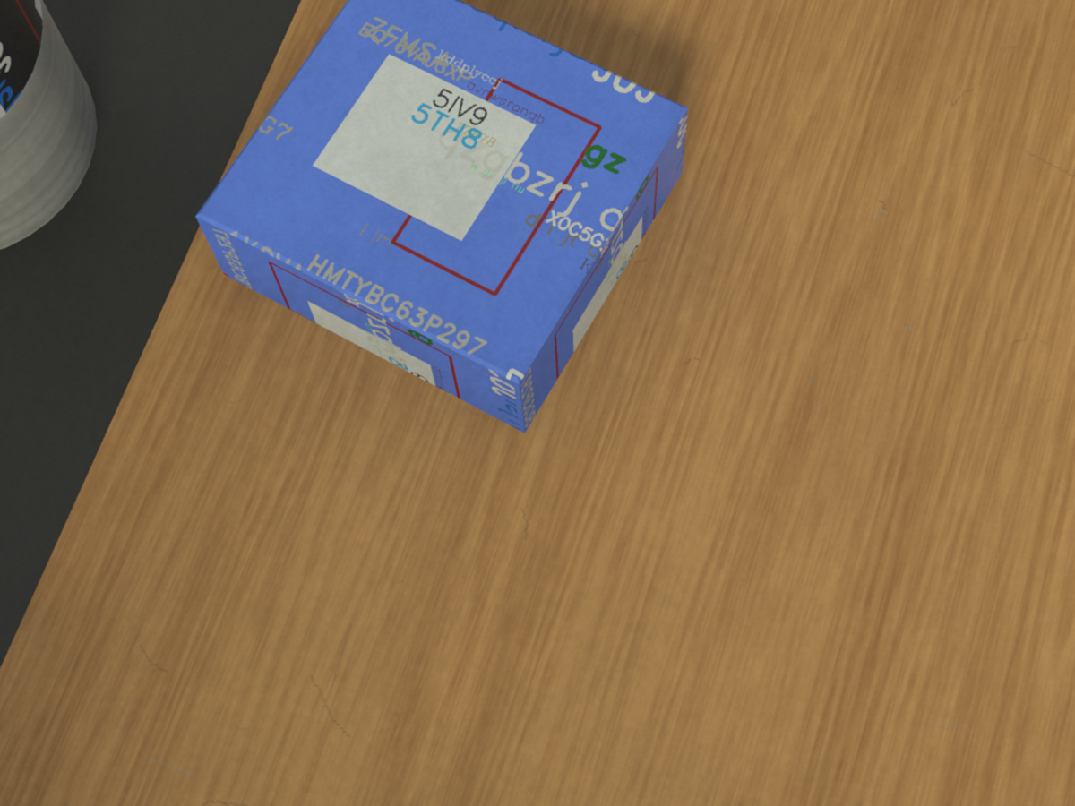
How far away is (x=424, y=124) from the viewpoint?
0.345 meters

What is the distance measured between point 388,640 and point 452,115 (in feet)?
0.350

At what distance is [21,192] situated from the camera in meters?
0.360

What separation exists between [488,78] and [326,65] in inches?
1.33

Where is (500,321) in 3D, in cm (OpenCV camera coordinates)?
(-0.7, -1.6, 32.9)

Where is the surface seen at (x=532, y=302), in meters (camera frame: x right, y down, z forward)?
(-0.001, -0.020, 0.330)

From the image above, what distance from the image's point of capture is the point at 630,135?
343 mm

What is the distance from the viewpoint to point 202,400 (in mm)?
357

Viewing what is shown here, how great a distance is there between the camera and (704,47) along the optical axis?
383 mm

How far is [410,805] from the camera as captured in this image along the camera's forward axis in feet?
1.070

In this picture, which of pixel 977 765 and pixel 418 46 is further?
pixel 418 46

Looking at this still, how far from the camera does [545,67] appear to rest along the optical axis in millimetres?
349

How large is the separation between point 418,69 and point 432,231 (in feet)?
0.122

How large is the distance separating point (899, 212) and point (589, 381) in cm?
7.7

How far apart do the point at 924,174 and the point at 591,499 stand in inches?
4.07

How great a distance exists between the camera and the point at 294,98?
34.8cm

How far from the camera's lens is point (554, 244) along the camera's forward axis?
1.098 feet

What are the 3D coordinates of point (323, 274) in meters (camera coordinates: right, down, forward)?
(-0.042, -0.025, 0.334)

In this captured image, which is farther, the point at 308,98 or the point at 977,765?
the point at 308,98

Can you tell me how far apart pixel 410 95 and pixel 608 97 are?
40mm
